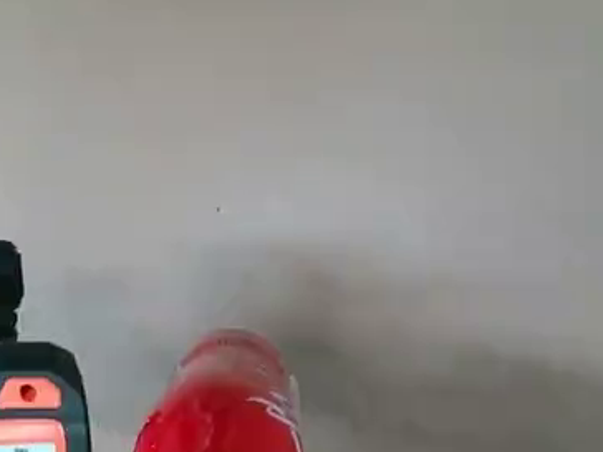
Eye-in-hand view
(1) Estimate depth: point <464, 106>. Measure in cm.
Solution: 38.9 centimetres
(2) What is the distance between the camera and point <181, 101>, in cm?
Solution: 51.5 centimetres
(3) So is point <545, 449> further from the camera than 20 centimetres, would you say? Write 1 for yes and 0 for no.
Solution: 1
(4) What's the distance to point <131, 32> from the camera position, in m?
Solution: 0.554 metres
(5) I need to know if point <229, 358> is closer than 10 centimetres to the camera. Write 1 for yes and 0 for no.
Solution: 0
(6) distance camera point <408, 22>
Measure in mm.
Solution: 413 millimetres
